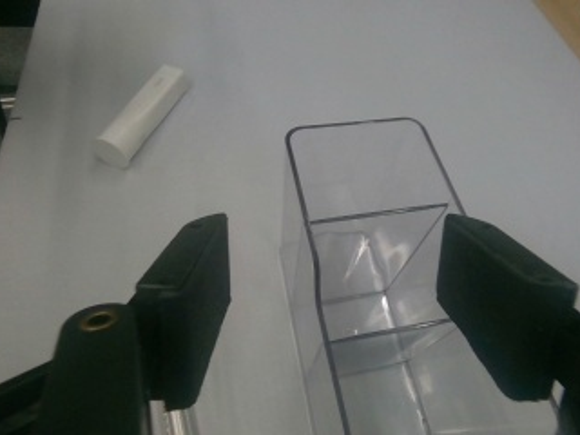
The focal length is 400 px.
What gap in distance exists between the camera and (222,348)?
0.216m

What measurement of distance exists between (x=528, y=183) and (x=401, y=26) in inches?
7.93

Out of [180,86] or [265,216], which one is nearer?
[265,216]

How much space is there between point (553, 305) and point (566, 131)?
13.12 inches

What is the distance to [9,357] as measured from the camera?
0.205m

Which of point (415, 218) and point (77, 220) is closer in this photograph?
point (415, 218)

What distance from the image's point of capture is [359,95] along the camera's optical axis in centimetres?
33.1

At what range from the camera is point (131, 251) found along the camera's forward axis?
0.242 m

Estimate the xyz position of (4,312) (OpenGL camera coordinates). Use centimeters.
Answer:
(-15.8, -5.3, -21.7)

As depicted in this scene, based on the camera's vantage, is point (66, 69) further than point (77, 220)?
Yes

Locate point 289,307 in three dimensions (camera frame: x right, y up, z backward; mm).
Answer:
(-1, -52, -228)

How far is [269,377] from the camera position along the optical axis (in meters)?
0.210

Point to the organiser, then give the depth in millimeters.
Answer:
(367,272), 246 millimeters

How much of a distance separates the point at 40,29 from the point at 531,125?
1.418 feet

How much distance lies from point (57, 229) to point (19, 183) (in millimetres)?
48

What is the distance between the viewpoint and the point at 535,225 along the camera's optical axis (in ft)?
0.898

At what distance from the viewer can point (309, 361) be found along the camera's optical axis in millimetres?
187

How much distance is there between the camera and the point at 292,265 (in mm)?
205
